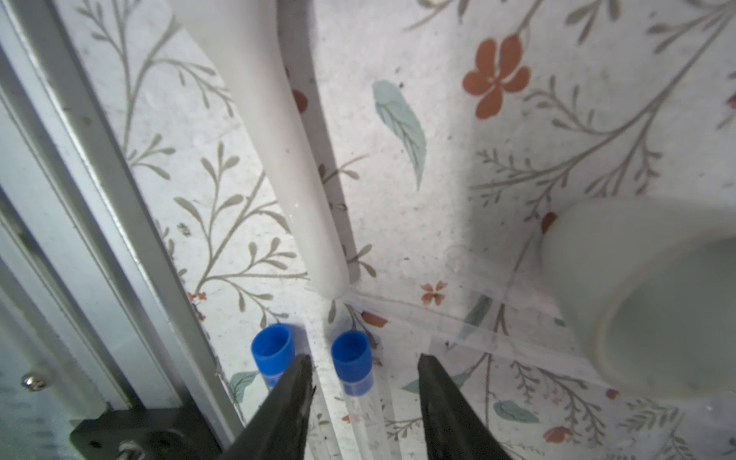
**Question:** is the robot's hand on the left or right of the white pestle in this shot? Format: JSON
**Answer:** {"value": "right"}

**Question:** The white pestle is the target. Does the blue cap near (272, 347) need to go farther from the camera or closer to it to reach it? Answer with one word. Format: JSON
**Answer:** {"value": "closer"}

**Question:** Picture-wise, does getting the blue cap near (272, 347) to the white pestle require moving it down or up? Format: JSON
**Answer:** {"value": "up"}

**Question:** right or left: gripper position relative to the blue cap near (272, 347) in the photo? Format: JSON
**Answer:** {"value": "right"}

